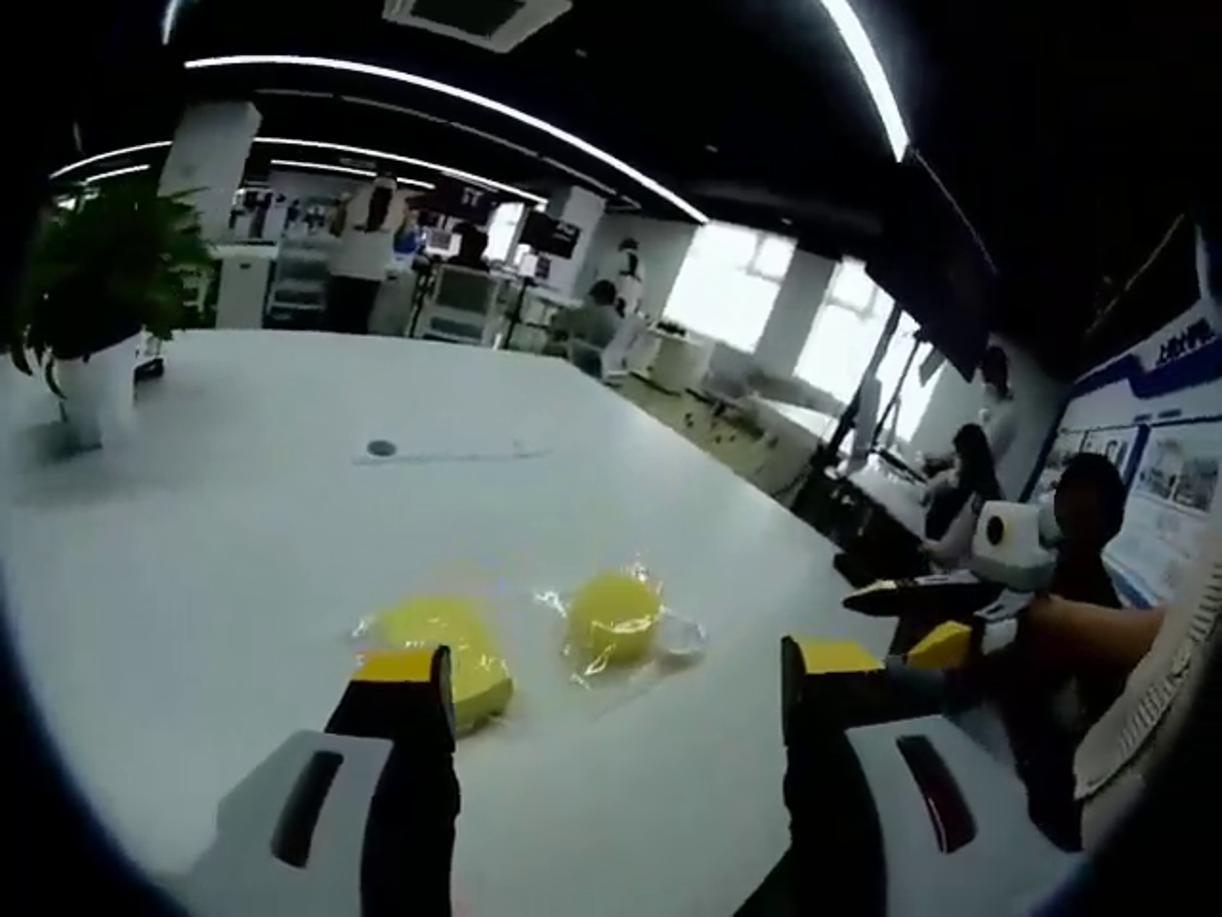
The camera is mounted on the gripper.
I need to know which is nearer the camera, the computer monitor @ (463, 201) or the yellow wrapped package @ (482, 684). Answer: yellow wrapped package
